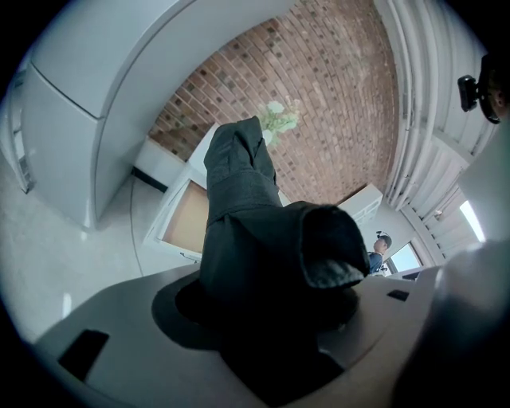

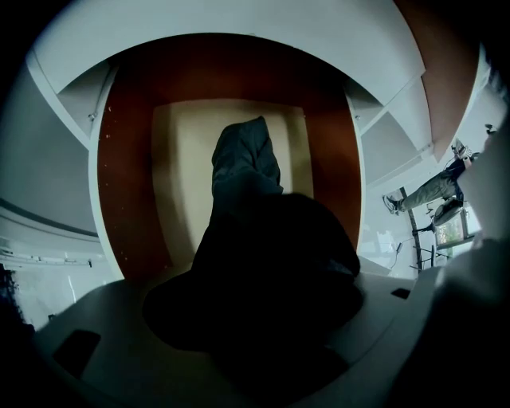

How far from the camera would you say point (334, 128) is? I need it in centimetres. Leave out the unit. 14.9
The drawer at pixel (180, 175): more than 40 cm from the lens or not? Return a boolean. false
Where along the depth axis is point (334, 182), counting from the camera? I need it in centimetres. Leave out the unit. 17.3
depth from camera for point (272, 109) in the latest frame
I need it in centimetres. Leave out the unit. 18.4
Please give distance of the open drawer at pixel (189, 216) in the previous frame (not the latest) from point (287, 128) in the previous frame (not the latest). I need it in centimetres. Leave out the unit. 59.9
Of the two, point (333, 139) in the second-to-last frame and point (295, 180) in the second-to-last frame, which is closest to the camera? point (333, 139) in the second-to-last frame
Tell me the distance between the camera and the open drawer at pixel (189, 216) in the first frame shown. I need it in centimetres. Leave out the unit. 47.3
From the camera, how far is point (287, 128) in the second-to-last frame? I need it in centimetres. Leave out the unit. 50.5
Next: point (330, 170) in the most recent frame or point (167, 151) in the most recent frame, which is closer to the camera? point (167, 151) in the most recent frame
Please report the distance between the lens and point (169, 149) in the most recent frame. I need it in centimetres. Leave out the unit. 14.8
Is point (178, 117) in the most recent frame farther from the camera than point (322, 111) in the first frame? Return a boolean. false
